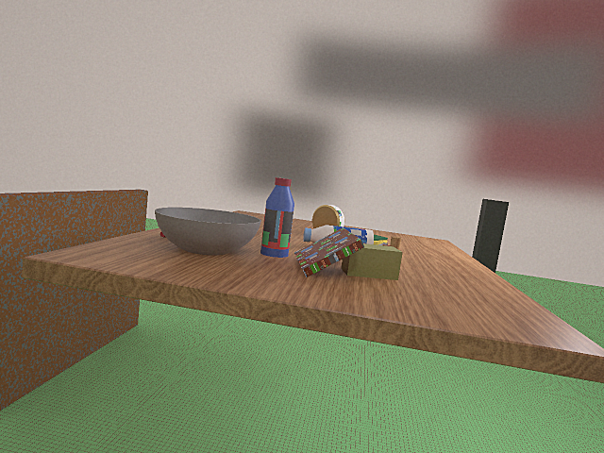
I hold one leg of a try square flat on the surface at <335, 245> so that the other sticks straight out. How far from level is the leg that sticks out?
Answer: 57°.
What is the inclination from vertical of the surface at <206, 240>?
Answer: 34°.
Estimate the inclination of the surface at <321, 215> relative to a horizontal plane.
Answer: 90°.
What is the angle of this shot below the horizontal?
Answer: 7°.
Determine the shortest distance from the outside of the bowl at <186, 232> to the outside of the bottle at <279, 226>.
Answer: 0.007 metres.
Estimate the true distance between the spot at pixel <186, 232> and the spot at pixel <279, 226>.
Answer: 0.171 metres.
